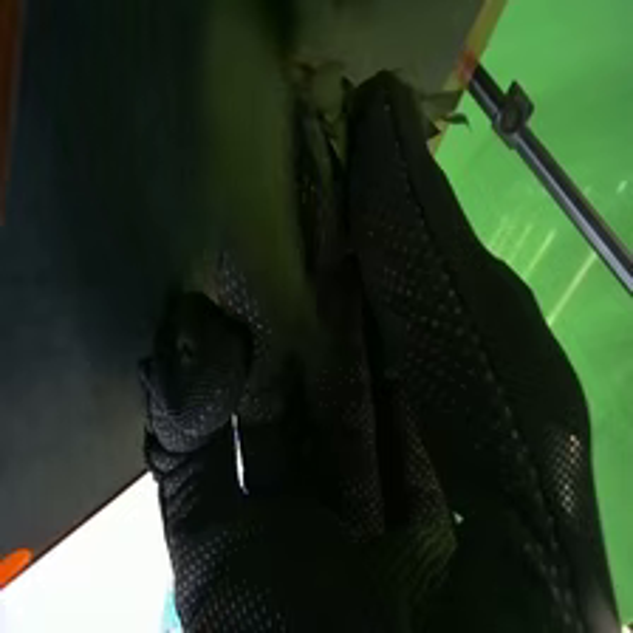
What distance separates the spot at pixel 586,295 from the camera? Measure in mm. 981
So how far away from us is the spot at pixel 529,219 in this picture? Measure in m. 1.034
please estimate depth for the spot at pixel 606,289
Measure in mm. 956
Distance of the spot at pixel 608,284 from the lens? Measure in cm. 94.9
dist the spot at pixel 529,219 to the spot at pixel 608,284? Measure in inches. 9.3
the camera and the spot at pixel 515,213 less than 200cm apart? Yes.
